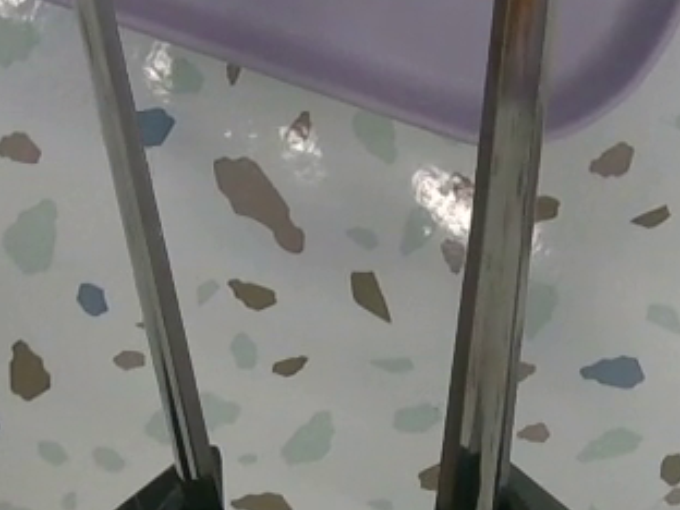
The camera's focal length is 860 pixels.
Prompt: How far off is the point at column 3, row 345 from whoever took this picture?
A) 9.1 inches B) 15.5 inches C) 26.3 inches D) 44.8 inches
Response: A

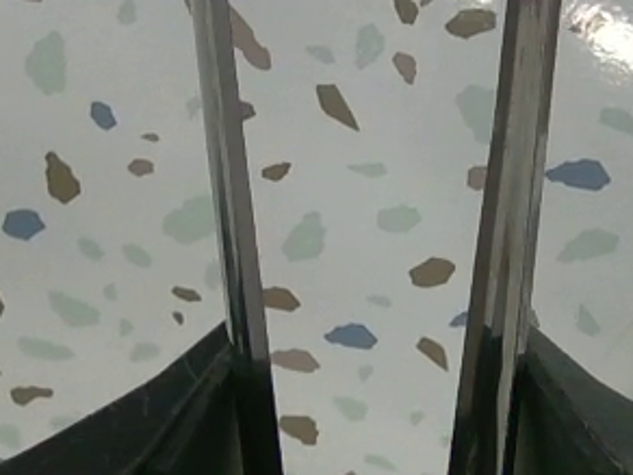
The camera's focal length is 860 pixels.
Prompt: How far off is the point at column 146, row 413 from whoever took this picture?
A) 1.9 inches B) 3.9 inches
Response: B

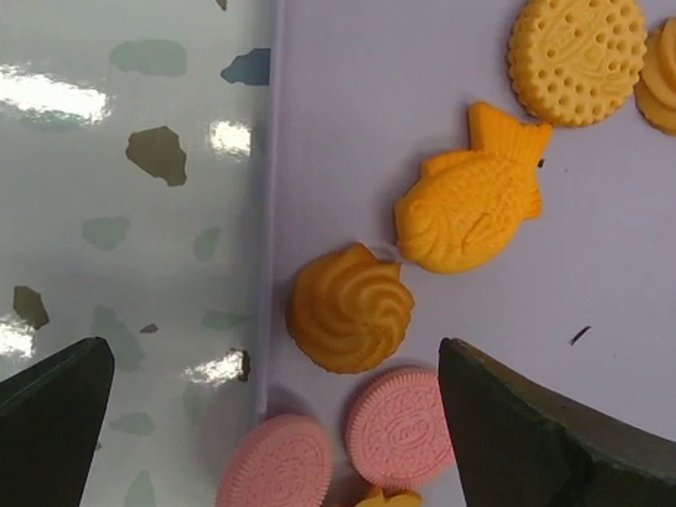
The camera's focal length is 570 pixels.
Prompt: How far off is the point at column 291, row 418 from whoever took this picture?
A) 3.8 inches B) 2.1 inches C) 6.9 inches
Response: C

